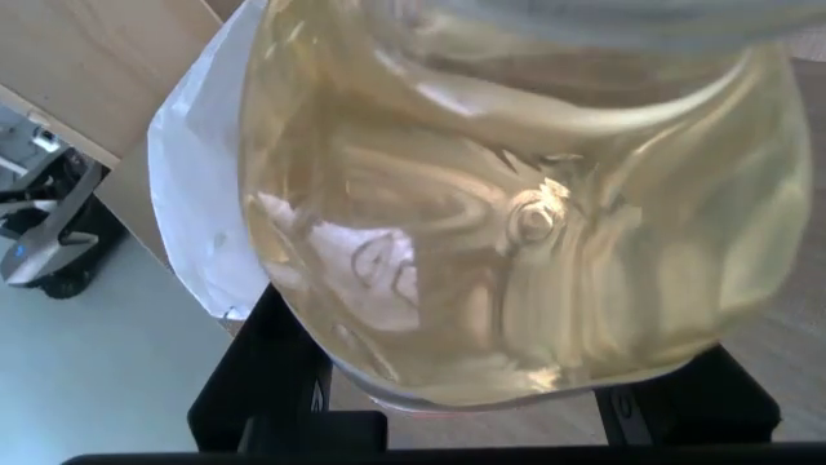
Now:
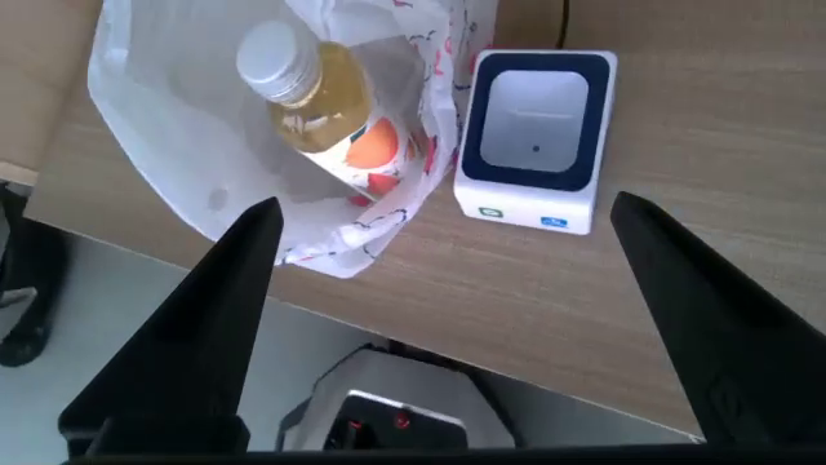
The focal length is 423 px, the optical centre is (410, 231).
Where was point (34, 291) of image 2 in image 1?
[96, 239]
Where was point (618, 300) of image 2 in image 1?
out of view
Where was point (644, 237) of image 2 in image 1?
on the gripper
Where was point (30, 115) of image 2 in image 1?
[131, 113]
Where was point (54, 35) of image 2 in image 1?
[175, 57]
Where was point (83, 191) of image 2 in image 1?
[140, 188]
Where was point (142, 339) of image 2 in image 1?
on the gripper
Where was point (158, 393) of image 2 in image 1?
on the gripper
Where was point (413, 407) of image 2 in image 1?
out of view
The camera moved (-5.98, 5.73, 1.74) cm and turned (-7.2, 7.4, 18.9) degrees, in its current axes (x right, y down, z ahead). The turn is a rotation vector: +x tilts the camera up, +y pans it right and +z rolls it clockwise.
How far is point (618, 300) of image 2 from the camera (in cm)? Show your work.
Same point in image 1: out of view, so can't triangulate
Depth by eye ≈ 29.5 cm
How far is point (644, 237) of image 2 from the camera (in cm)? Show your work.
Same point in image 1: it moves with the camera, so can't triangulate
Depth by eye ≈ 10.5 cm
